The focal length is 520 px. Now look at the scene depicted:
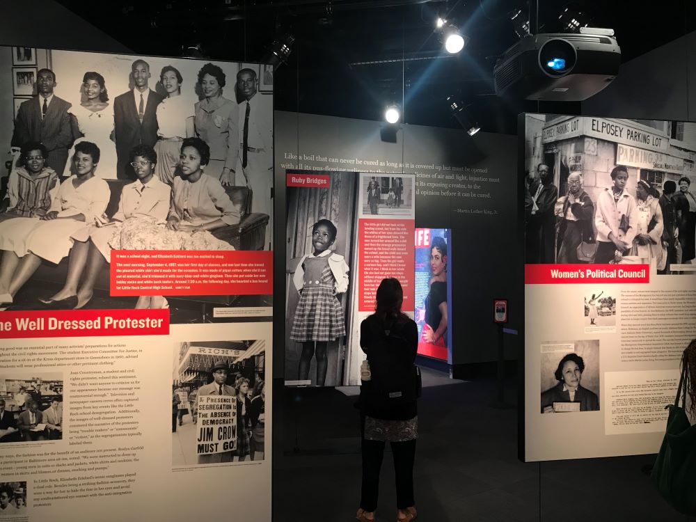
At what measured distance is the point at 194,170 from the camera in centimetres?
233

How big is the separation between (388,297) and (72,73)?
1924 mm

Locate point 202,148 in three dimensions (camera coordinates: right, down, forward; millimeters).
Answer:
(-654, -507, 2342)

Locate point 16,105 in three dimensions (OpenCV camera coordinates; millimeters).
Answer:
(-1392, -653, 2180)

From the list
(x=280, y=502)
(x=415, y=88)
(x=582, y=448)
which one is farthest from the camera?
(x=415, y=88)

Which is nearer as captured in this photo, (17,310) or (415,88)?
(17,310)

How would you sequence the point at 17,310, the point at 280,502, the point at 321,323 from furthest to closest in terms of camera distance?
the point at 321,323 > the point at 280,502 > the point at 17,310

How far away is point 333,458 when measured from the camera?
4414 millimetres

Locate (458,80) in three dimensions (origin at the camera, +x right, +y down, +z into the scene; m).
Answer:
(1.37, -2.24, 6.45)

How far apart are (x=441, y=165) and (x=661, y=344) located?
14.4ft

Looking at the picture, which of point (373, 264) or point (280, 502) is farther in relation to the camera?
point (373, 264)

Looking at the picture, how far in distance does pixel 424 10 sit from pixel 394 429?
4.18 meters

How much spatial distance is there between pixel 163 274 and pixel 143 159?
517 millimetres

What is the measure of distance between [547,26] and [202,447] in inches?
172

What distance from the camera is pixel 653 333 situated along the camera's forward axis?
10.1 ft

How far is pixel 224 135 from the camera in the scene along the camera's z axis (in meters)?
2.36

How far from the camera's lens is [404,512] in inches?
124

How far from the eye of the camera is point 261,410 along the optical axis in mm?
2393

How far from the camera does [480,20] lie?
5180 millimetres

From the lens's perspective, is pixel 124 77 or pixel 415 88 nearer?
pixel 124 77

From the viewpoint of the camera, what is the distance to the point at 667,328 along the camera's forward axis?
3096mm

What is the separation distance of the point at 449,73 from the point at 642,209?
391cm

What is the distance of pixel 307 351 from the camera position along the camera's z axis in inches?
170
